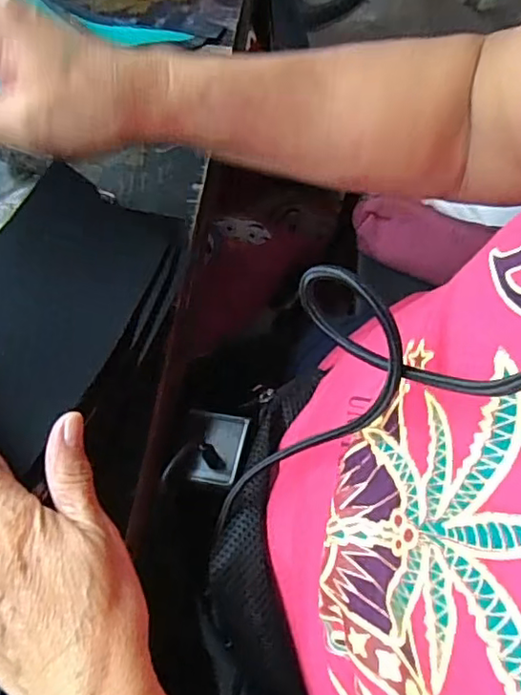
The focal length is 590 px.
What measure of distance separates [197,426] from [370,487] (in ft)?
0.545

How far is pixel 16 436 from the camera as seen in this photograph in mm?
284

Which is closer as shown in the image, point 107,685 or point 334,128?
point 107,685

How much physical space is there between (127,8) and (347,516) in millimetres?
443

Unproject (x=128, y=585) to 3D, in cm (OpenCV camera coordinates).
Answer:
(-6.0, 10.4, 25.3)

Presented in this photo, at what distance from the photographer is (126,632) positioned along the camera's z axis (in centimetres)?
24.2

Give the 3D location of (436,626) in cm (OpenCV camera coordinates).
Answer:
(5.8, 9.7, 21.2)

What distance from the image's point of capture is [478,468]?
211mm

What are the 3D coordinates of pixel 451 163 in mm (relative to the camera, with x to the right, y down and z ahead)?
(106, -106, 356)

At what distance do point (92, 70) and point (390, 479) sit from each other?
22.6 cm

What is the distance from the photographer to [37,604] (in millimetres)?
235

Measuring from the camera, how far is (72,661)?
0.751 ft

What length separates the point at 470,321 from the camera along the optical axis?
0.230 m

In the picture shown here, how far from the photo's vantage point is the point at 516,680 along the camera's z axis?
185 millimetres

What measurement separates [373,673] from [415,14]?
1.601 meters

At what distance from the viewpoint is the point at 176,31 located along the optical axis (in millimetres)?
464

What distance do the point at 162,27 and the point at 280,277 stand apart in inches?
12.02

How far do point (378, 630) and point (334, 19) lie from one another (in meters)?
1.561

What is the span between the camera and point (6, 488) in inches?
9.91
